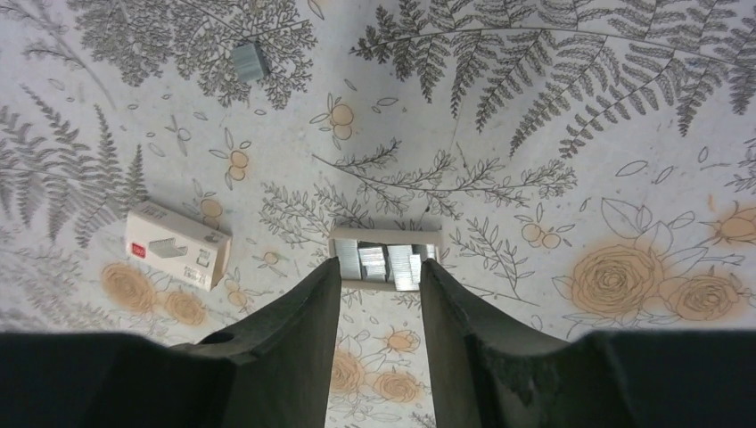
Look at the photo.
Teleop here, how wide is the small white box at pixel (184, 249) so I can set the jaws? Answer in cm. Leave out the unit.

3.4

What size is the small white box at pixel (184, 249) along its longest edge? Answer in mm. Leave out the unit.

57

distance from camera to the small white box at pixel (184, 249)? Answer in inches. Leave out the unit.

8.2

